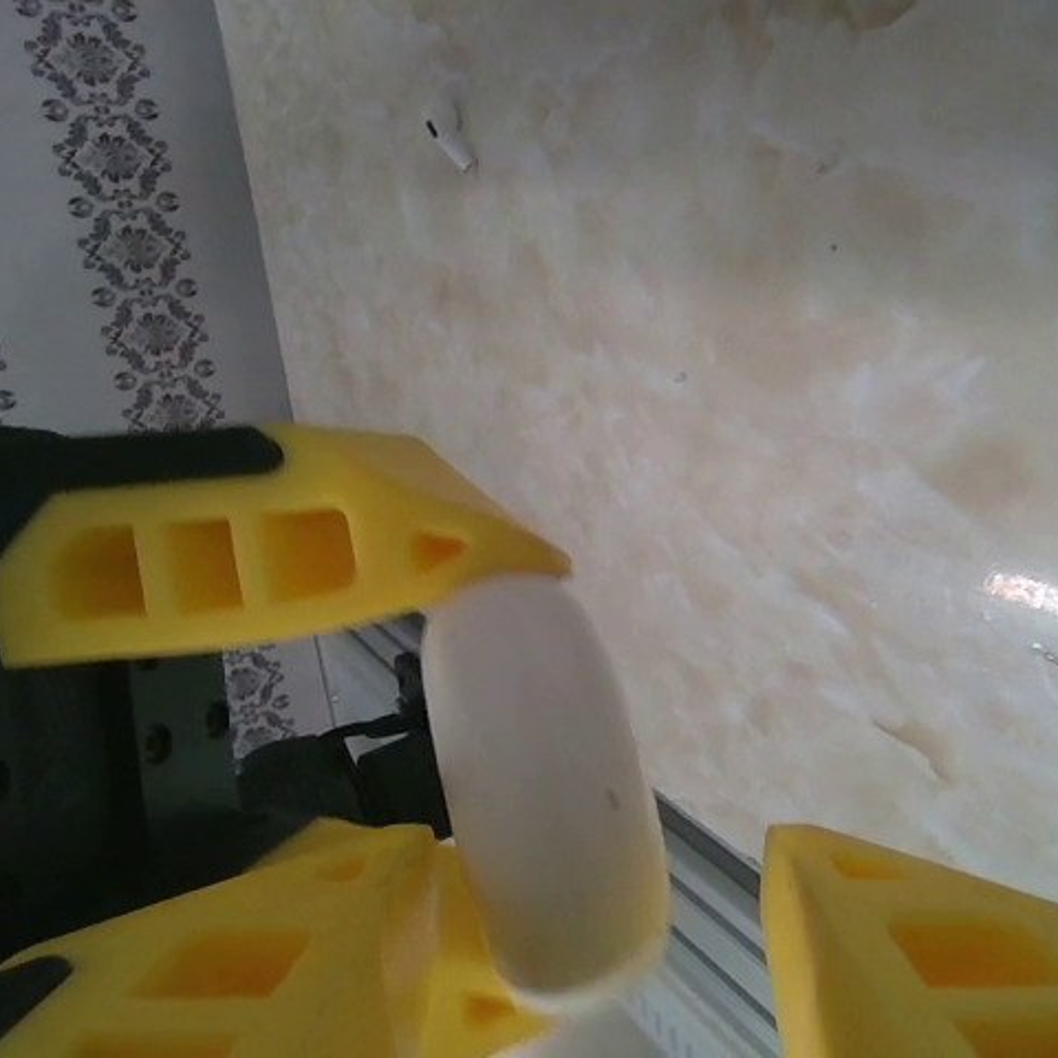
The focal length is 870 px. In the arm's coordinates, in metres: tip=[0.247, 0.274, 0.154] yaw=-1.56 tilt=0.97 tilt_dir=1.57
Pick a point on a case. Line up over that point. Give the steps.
Case: at (541, 794)
Where the gripper would land: (601, 865)
Offset right in the picture ≈ -0.003 m
Offset up in the picture ≈ 0.010 m
Picture right, in the arm's axes = (cos(yaw), sin(yaw)) = (cos(-1.56), sin(-1.56)) = (0.011, -1.000)
Picture up, in the arm's axes = (-sin(yaw), cos(yaw)) = (1.000, 0.011)
Move = offset right × picture right + offset up × picture up = -0.003 × (0.011, -1.000) + 0.010 × (1.000, 0.011) = (0.010, 0.003) m
New position = tip + move = (0.247, 0.274) + (0.010, 0.003) = (0.257, 0.277) m
Distance to move = √(0.010² + 0.003²) = 0.010 m
Lined up to begin with (within 0.02 m)? 0.010 < 0.02, so yes
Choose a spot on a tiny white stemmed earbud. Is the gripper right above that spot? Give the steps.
Tiny white stemmed earbud: at (452, 142)
Where the gripper would land: (601, 865)
Offset right in the picture ≈ -0.283 m
Offset up in the picture ≈ 0.068 m
Picture right, in the arm's axes = (cos(yaw), sin(yaw)) = (cos(-1.56), sin(-1.56)) = (0.011, -1.000)
Picture up, in the arm's axes = (-sin(yaw), cos(yaw)) = (1.000, 0.011)
Move = offset right × picture right + offset up × picture up = -0.283 × (0.011, -1.000) + 0.068 × (1.000, 0.011) = (0.065, 0.284) m
New position = tip + move = (0.247, 0.274) + (0.065, 0.284) = (0.312, 0.558) m
Distance to move = √(0.065² + 0.284²) = 0.291 m
Lined up (within 0.02 m)? 0.291 ≥ 0.02, so no
